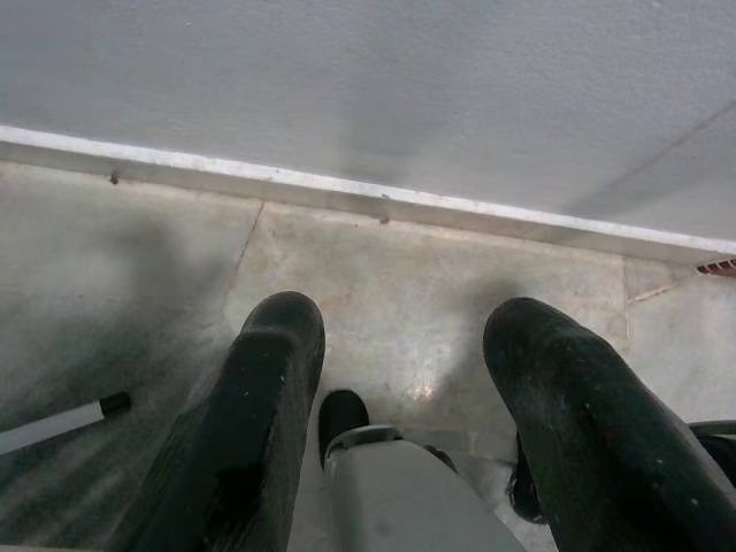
* **closer to viewer the stone floor at column 380, row 289 vs pixel column 711, row 208:** pixel column 711, row 208
* **closer to viewer pixel column 462, row 60 vs pixel column 198, row 361:** pixel column 462, row 60
* **closer to viewer pixel column 142, row 431 vs pixel column 291, row 339:** pixel column 291, row 339
* **closer to viewer pixel column 677, row 143 vs pixel column 703, row 349:** pixel column 677, row 143
* **line length pixel column 703, row 349 to the stone floor at column 380, row 289 (inches):** 20.4
* **distance from pixel column 711, row 208 to pixel column 198, row 361 (inches):** 25.9
* **3D dist pixel column 142, row 431 to pixel column 462, row 60 (inches):** 23.1
* **pixel column 677, row 143 to pixel column 291, row 339 straight line (inches):** 16.9
